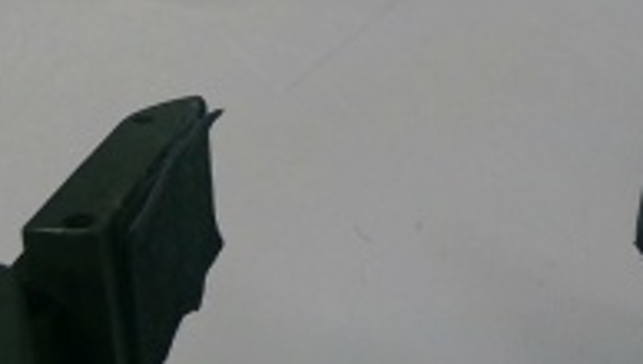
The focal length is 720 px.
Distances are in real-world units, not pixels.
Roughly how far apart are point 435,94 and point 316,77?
4.6 cm

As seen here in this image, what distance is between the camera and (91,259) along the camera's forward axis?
70 millimetres

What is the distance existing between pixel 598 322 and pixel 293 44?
0.165m

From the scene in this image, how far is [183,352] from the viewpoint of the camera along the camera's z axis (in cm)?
17.8

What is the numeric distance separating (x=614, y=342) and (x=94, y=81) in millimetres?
210

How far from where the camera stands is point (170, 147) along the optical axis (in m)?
0.086

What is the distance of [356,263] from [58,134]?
0.418 feet

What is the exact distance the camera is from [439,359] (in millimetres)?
165

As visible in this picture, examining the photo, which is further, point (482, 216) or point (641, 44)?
point (641, 44)

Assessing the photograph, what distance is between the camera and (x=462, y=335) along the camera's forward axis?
6.64 inches

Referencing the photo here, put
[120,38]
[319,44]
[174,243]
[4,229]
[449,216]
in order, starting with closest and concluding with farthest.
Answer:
[174,243]
[449,216]
[4,229]
[319,44]
[120,38]

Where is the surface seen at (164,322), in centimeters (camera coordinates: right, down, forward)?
(-1.7, 1.6, 8.4)

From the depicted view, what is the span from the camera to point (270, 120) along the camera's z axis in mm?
246

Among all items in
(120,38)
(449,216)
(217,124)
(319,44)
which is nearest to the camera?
(449,216)

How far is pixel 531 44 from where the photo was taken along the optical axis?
0.258 metres

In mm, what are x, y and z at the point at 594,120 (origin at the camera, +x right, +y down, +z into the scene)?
(86, -19, 220)

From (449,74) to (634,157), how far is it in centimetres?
7.2

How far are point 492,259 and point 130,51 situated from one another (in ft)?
0.597

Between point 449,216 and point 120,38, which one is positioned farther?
point 120,38

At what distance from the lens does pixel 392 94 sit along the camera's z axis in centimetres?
24.6

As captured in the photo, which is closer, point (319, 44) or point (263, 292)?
point (263, 292)

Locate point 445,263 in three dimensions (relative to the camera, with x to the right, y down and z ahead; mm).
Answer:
(32, 21, 186)

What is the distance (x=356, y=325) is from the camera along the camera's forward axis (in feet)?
0.576
